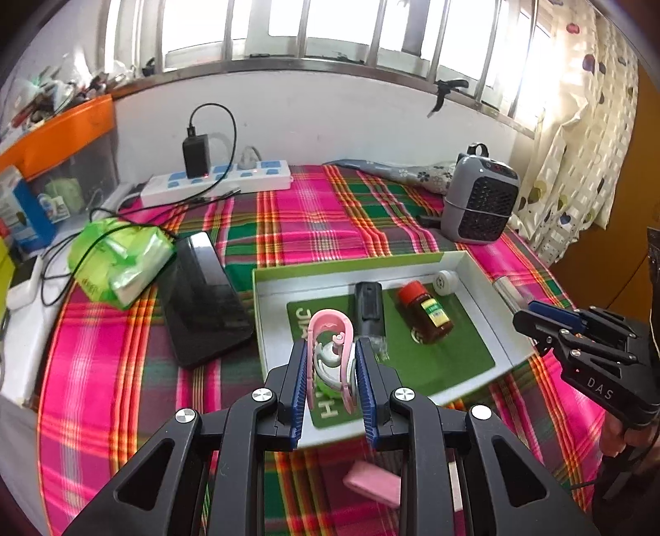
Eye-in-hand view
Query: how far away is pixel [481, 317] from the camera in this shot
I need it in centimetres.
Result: 24.7 cm
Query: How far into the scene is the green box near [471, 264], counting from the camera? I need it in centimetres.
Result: 26.6 cm
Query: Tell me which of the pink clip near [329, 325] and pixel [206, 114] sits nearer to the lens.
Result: the pink clip near [329, 325]
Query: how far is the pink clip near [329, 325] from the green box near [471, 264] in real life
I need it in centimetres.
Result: 22.2 cm
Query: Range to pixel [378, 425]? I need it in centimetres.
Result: 6.4 cm
